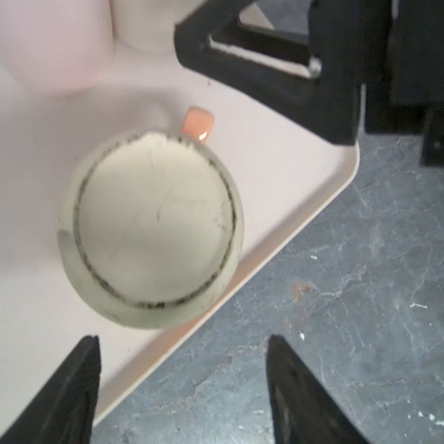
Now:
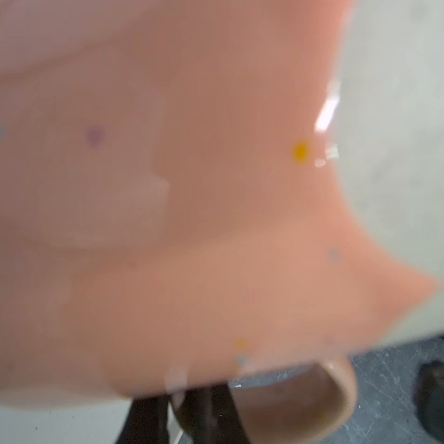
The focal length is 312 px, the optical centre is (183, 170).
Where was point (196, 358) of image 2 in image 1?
moved
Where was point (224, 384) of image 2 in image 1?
moved
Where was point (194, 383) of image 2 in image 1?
moved
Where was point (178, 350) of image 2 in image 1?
moved
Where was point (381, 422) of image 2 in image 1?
out of view
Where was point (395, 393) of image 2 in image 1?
out of view
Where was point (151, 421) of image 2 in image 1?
on the gripper
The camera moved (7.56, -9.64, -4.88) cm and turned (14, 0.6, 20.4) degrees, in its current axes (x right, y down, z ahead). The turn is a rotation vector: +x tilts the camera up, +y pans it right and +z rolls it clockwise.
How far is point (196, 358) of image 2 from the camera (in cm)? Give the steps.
In image 1: it moved, so can't triangulate
Depth by eye ≈ 7.0 cm
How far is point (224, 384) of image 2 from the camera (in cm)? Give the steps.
In image 1: it moved, so can't triangulate
Depth by eye ≈ 7.3 cm
